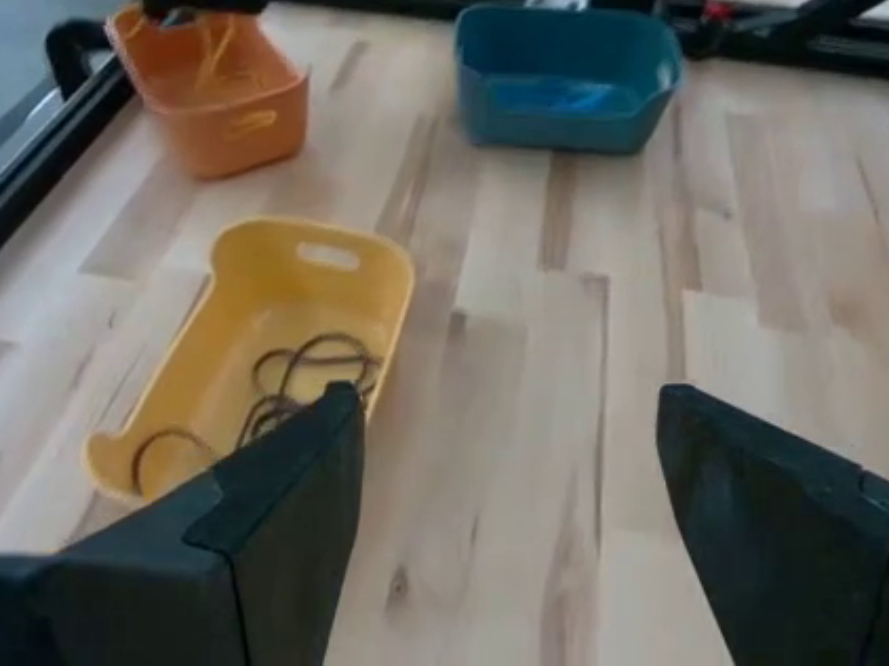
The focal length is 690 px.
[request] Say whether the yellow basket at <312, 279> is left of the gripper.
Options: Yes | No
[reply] Yes
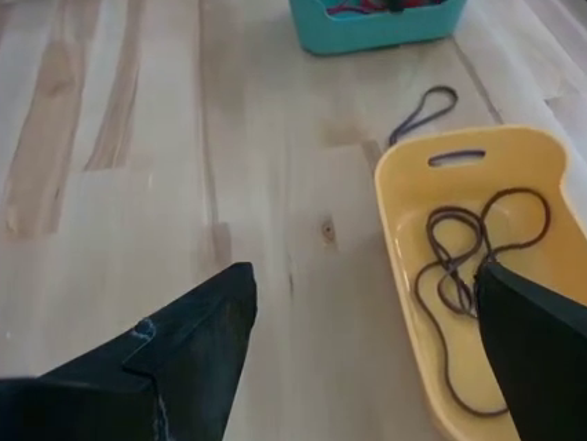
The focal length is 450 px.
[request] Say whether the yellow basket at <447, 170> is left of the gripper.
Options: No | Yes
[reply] No
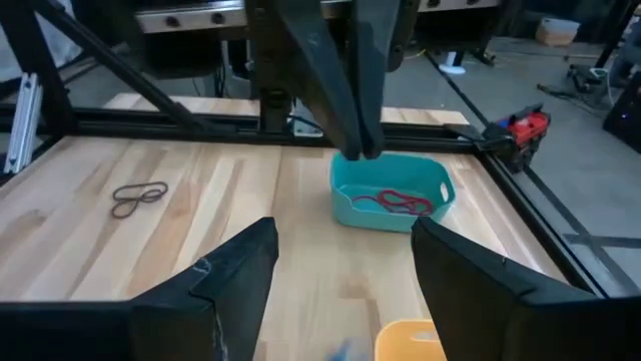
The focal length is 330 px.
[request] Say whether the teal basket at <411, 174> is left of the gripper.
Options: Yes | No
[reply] No
